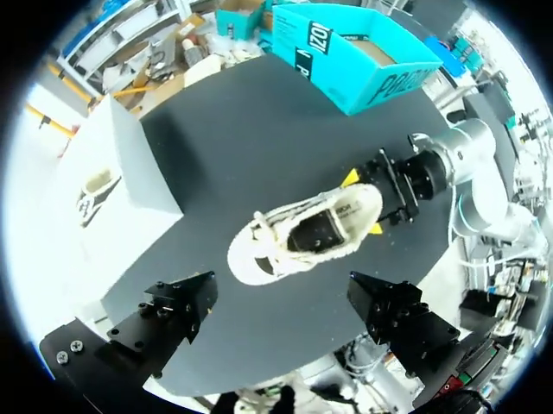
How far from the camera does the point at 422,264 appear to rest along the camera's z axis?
31.0cm

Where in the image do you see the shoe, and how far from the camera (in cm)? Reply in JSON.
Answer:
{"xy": [249, 257], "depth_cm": 23.8}

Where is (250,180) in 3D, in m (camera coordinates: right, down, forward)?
(-0.054, -0.055, 0.310)

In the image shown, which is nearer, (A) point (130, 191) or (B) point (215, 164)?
(A) point (130, 191)

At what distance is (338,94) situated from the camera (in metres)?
0.30

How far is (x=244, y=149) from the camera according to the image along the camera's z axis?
0.32 m

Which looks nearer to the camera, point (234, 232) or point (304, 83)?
point (234, 232)

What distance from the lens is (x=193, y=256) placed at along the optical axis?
0.29 metres

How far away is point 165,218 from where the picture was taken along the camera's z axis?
0.819 ft

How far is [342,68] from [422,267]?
443mm

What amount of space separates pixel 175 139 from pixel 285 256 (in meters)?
0.32

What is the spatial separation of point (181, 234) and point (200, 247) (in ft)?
0.14

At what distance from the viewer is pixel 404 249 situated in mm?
311

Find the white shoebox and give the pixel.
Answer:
[113,191]

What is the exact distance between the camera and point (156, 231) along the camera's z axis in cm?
26.3

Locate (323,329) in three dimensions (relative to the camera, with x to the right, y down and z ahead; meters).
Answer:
(0.079, 0.223, 0.288)

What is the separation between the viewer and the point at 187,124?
1.040 ft

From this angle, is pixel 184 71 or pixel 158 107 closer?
pixel 158 107

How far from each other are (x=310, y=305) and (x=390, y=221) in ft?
0.72
